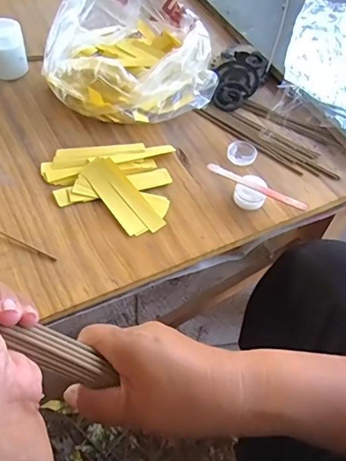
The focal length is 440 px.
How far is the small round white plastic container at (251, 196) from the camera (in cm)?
52.4
